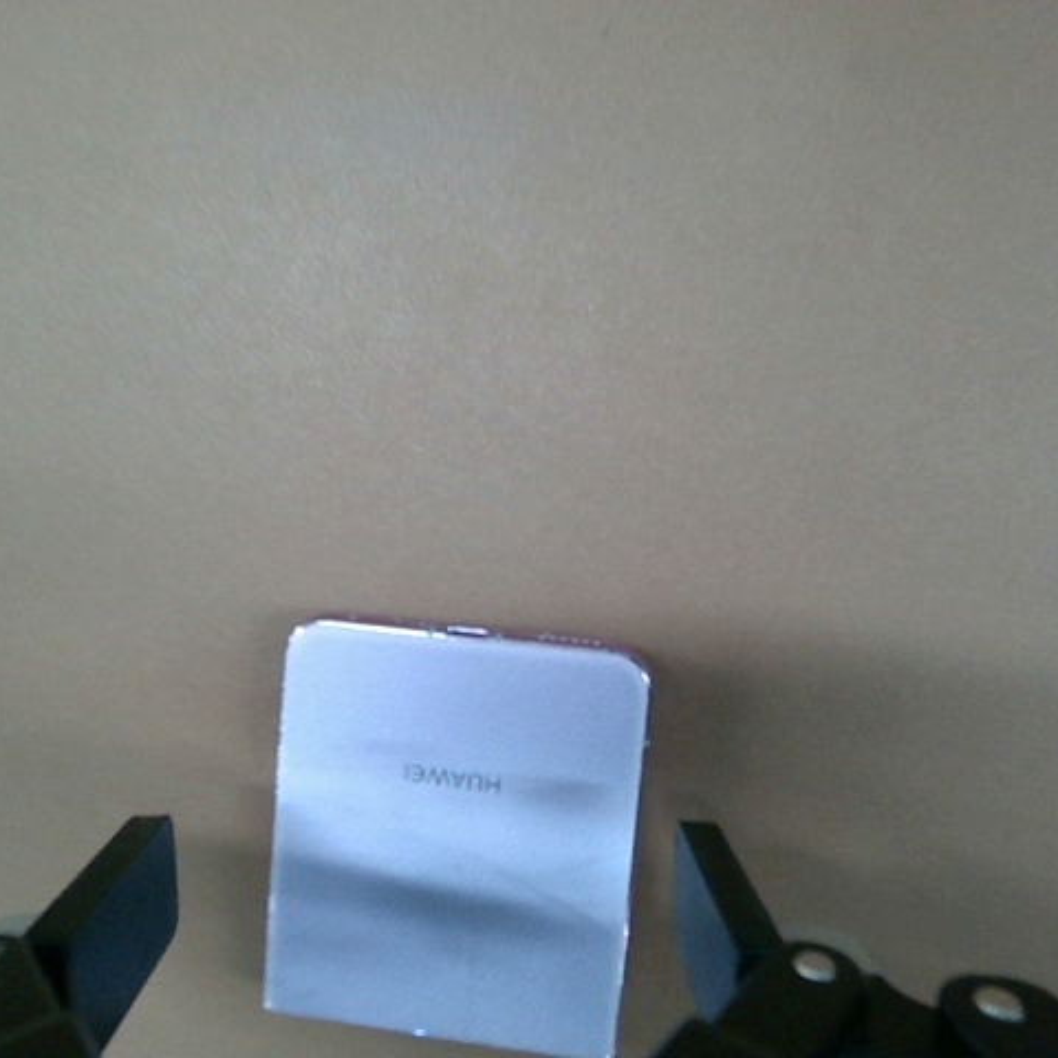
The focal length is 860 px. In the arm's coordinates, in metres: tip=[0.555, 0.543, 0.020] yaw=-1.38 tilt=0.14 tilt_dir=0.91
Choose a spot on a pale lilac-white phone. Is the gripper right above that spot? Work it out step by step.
Pale lilac-white phone: pixel (455, 847)
Going straight down, the gripper lands at: (437, 830)
Gap right in the picture ≈ 0.003 m
Gap up in the picture ≈ -0.004 m
Picture right, in the arm's axes = (cos(yaw), sin(yaw)) = (cos(-1.38), sin(-1.38)) = (0.190, -0.982)
Picture up, in the arm's axes = (-sin(yaw), cos(yaw)) = (0.982, 0.190)
Move = gap right × picture right + gap up × picture up = 0.003 × (0.190, -0.982) + (-0.004) × (0.982, 0.190) = (-0.003, -0.004) m
New position = tip + move = (0.555, 0.543) + (-0.003, -0.004) = (0.552, 0.539) m
Distance to move = √((-0.003)² + (-0.004)²) = 0.005 m
Lined up (within 0.02 m)? 0.005 < 0.02, so yes
